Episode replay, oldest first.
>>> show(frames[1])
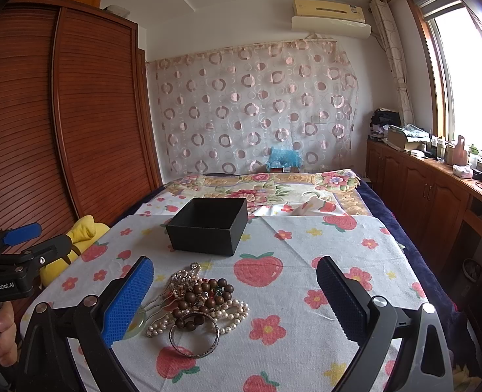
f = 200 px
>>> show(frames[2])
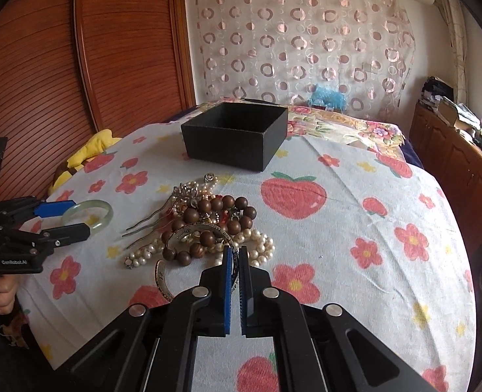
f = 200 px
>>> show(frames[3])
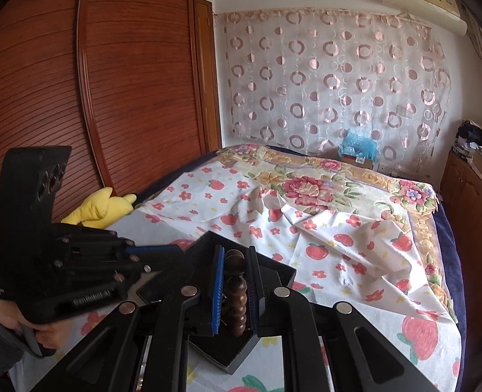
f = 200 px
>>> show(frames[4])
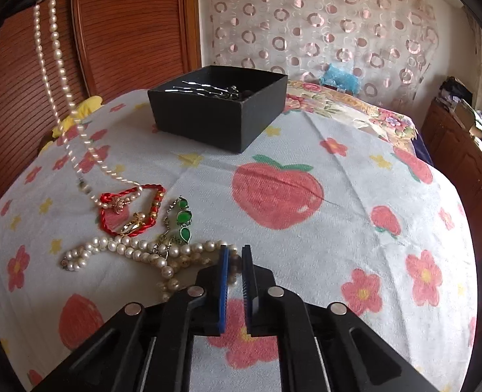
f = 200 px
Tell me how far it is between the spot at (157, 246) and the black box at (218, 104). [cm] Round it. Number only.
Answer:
13
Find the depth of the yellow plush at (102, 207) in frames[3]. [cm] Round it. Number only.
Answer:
52
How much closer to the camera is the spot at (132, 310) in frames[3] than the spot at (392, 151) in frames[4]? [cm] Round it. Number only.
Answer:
16
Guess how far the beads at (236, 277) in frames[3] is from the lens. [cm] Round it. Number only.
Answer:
12
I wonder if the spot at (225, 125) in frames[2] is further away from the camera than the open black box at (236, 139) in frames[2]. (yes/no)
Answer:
yes
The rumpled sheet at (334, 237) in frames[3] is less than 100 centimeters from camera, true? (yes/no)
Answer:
yes
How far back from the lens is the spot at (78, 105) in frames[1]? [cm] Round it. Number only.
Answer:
71
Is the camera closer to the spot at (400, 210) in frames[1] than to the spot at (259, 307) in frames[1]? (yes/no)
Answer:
no
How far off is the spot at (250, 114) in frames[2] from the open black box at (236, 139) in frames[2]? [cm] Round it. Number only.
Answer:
12
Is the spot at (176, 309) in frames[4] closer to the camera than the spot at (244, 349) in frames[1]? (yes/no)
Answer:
yes
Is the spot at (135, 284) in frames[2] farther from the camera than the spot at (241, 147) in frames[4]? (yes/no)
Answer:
no
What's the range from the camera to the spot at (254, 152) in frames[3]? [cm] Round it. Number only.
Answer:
131
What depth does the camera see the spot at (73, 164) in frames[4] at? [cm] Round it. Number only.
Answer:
20
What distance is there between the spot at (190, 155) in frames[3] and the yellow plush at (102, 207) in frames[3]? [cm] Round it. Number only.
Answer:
78
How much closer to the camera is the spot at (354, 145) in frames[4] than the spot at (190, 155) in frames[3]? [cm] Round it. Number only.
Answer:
102
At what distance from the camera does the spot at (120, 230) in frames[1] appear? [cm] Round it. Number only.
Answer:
47
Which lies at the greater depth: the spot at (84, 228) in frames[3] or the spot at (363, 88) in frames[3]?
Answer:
spot at (363, 88) in frames[3]
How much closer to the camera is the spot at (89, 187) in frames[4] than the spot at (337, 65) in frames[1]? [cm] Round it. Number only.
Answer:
148
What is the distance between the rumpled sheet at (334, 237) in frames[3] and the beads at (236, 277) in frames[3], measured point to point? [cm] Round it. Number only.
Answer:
66
